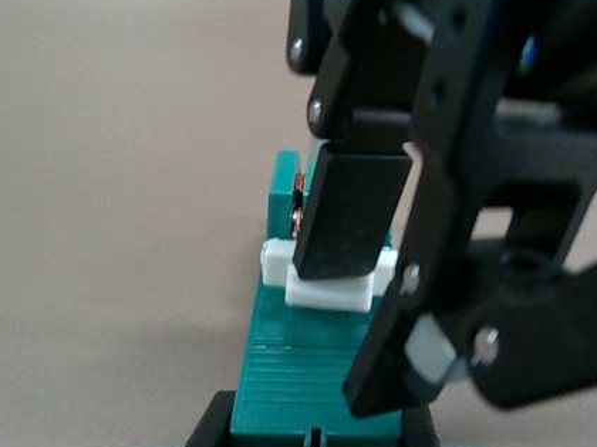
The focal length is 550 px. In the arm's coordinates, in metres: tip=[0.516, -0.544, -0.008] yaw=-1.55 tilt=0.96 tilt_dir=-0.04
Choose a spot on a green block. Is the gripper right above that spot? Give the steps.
Green block: at (300, 362)
Where the gripper would land: (320, 421)
Offset right in the picture ≈ -0.007 m
Offset up in the picture ≈ 0.000 m
Picture right, in the arm's axes = (cos(yaw), sin(yaw)) = (cos(-1.55), sin(-1.55)) = (0.021, -1.000)
Picture up, in the arm's axes = (-sin(yaw), cos(yaw)) = (1.000, 0.021)
Move = offset right × picture right + offset up × picture up = -0.007 × (0.021, -1.000) + 0.000 × (1.000, 0.021) = (0.000, 0.007) m
New position = tip + move = (0.516, -0.544) + (0.000, 0.007) = (0.516, -0.537) m
Length of the move = √(0.000² + 0.007²) = 0.007 m
Lined up (within 0.02 m)? 0.007 < 0.02, so yes
